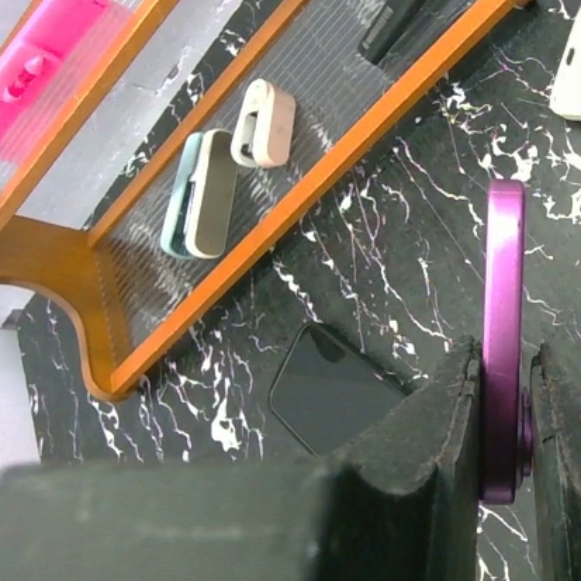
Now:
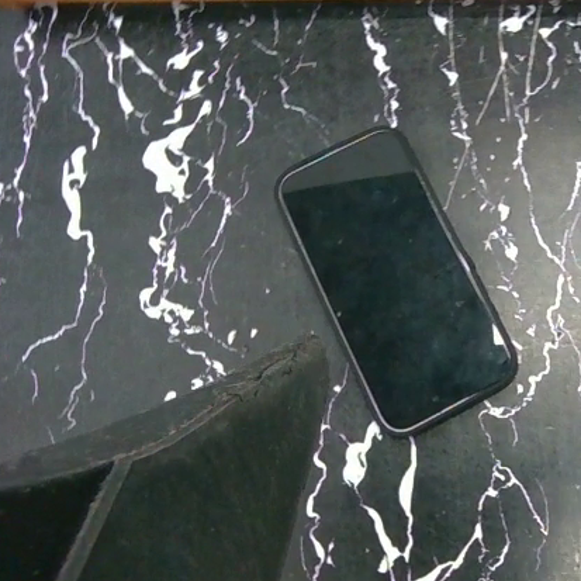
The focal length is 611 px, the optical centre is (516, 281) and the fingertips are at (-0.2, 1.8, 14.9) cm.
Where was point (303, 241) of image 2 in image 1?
[296, 431]
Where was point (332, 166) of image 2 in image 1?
[289, 371]
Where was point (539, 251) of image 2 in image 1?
[425, 335]
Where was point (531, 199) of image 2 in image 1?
[404, 304]
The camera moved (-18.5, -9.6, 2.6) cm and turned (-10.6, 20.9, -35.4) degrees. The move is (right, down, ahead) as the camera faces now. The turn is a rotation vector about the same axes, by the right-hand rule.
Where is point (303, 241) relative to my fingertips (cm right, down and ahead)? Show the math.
Same point in image 1: (296, 431)
Lens distortion: small
Without the rotation = (296, 431) rotated by (10.6, -20.9, 35.4) degrees = (-18, 73)
Shift in x = -18 - 303 = -321 px
Pixels from centre = -18 - 516 = -534 px
Depth = (focal length · move right - pixels from centre · move ahead) / shift = (611 · (-18.5) - (-534) · 2.6) / (-321) = (-11303.5 - (-1388.4)) / (-321) = -9915.1 / (-321) = 30.9 cm
Right of the camera = (x - centre x) · depth / focal length = (303 - 516) · 30.9 / 611 = -10.8 cm
Down from the camera = (y - centre y) · depth / focal length = (241 - 281) · 30.9 / 611 = -2.0 cm
Offset = (right, down, depth) - fingertips = (-10.8, -2.0, 30.9) - (-0.2, 1.8, 14.9) = (-10.6, -3.8, 16.0) cm
Between the fingers? no
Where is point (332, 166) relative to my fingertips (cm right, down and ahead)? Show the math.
Same point in image 1: (289, 371)
Lens distortion: small
Without the rotation = (289, 371) rotated by (10.6, -20.9, 35.4) degrees = (14, 5)
Shift in x = 14 - 332 = -318 px
Pixels from centre = 14 - 516 = -502 px
Depth = (focal length · move right - pixels from centre · move ahead) / shift = (611 · (-18.5) - (-502) · 2.6) / (-318) = (-11303.5 - (-1305.2)) / (-318) = -9998.3 / (-318) = 31.4 cm
Right of the camera = (x - centre x) · depth / focal length = (332 - 516) · 31.4 / 611 = -9.5 cm
Down from the camera = (y - centre y) · depth / focal length = (166 - 281) · 31.4 / 611 = -5.9 cm
Offset = (right, down, depth) - fingertips = (-9.5, -5.9, 31.4) - (-0.2, 1.8, 14.9) = (-9.3, -7.7, 16.5) cm
Between the fingers? no
